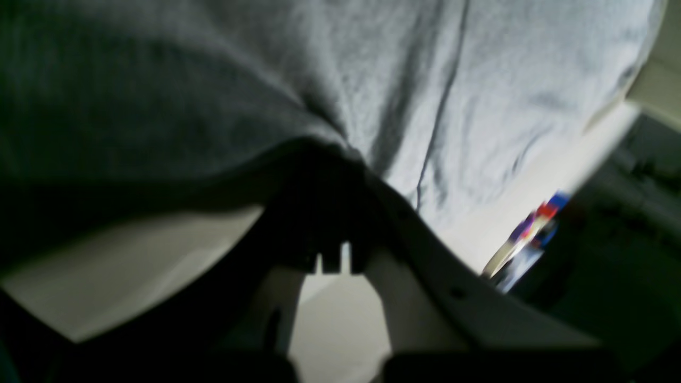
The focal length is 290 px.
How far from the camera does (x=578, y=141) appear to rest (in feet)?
1.20
